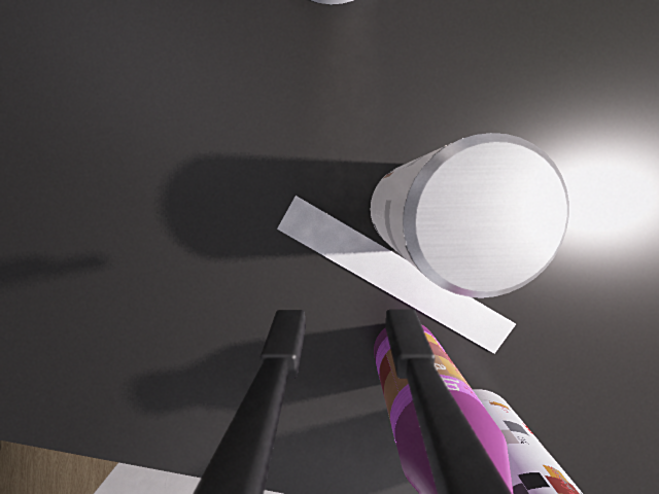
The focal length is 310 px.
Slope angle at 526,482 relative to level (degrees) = 90
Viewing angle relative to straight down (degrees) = 9
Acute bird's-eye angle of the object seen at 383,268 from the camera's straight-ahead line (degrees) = 65
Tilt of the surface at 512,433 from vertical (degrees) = 0
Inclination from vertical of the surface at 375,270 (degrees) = 90
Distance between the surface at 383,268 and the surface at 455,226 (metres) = 0.13
